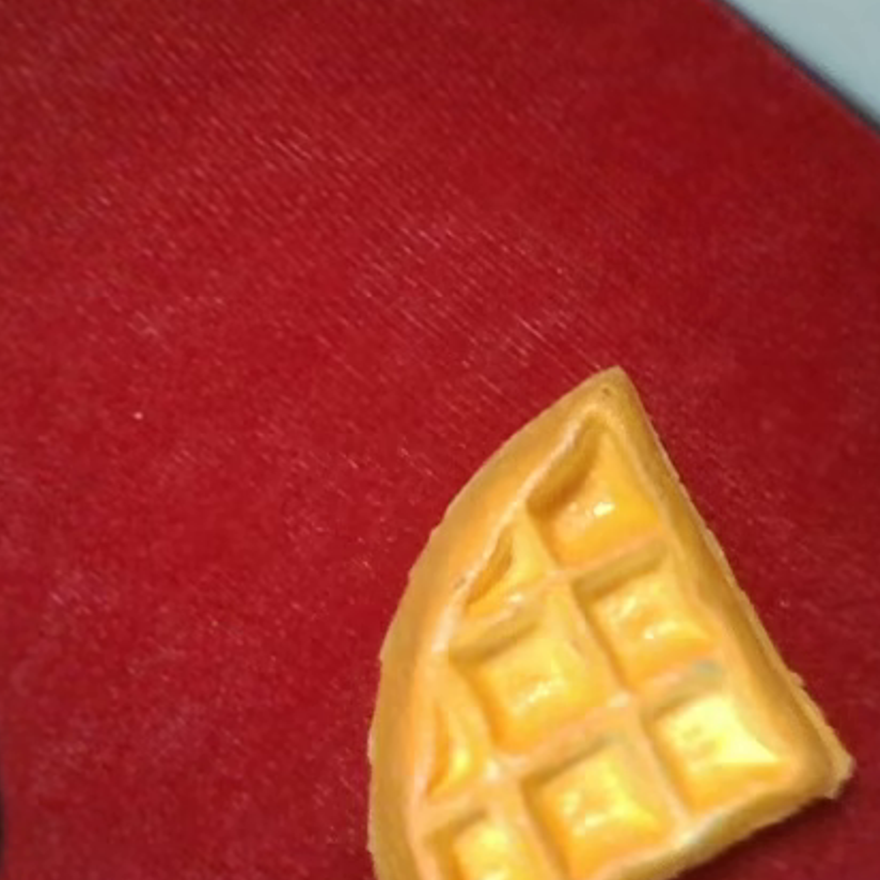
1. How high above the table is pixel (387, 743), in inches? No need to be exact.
1 inch.
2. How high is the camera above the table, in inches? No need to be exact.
10 inches.
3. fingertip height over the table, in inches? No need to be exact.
5 inches.
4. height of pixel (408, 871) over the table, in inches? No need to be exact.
1 inch.
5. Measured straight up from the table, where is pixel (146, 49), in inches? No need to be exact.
0 inches.
